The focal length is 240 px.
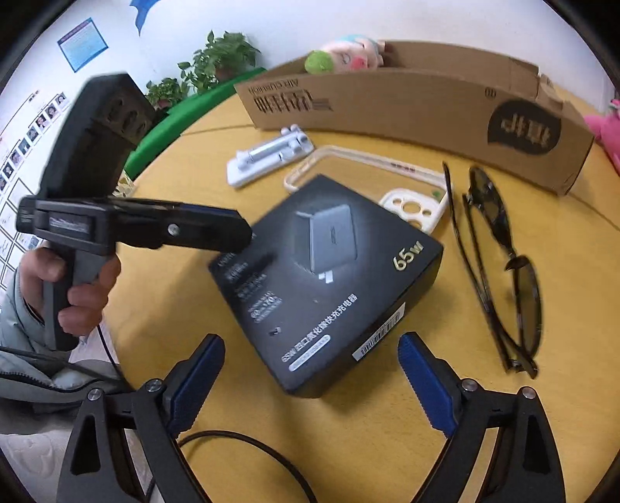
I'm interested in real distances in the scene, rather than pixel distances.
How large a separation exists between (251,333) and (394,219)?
0.294 ft

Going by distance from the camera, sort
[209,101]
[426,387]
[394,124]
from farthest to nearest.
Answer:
[209,101], [394,124], [426,387]

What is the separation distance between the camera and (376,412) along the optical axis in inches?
4.29

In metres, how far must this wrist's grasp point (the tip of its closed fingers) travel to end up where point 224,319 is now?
0.078

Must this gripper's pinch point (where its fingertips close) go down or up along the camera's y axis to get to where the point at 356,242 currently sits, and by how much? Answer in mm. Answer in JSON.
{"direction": "up", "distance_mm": 49}

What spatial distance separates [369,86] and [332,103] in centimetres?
5.6

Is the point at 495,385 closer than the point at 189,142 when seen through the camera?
Yes

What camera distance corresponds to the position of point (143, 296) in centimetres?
22.0

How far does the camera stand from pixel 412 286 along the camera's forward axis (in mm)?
98

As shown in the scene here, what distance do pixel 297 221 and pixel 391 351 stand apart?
9.1cm

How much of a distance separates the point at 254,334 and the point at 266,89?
0.297 metres

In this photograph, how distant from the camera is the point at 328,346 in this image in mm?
94

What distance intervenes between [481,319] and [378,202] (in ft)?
0.389

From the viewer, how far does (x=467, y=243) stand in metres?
0.140

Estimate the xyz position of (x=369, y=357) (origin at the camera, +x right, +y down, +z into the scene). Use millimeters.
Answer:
(34, 51, 127)

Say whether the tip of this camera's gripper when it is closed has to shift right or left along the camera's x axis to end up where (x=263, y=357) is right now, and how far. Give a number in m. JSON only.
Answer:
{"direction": "left", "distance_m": 0.021}

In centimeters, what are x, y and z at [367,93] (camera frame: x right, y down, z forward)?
(5.6, -17.1, 18.1)

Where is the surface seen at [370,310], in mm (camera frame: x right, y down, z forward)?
(25, 17, 96)

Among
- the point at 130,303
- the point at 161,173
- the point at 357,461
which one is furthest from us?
the point at 161,173

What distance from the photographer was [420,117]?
173 millimetres

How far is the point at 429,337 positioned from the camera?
0.121 metres

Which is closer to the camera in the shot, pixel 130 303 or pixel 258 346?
pixel 258 346

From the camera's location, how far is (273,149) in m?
0.251

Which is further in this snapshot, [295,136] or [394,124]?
[295,136]

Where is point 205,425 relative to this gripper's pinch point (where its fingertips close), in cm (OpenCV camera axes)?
(-7.4, 7.4, 0.0)

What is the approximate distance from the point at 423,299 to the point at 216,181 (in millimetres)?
283

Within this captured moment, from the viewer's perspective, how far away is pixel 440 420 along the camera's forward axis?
60 millimetres
